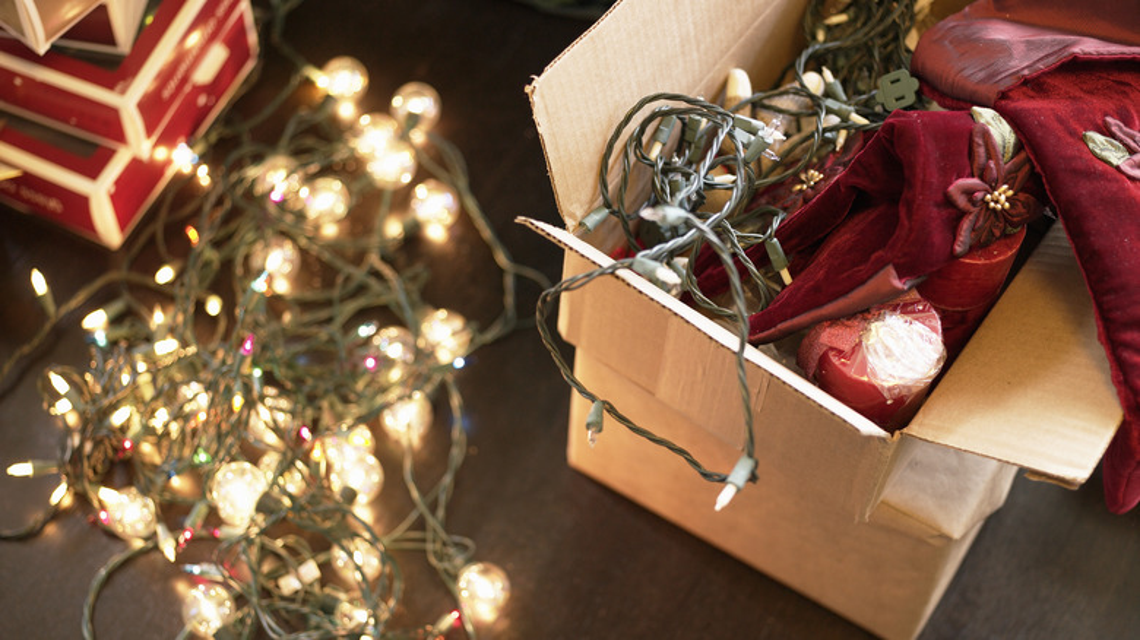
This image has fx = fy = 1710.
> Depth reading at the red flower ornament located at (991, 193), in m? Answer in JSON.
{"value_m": 0.945}
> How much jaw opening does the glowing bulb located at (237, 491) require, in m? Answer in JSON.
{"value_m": 0.041}
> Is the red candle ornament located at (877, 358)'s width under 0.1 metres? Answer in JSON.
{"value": true}
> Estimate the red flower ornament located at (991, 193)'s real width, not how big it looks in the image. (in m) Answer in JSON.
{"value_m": 0.066}
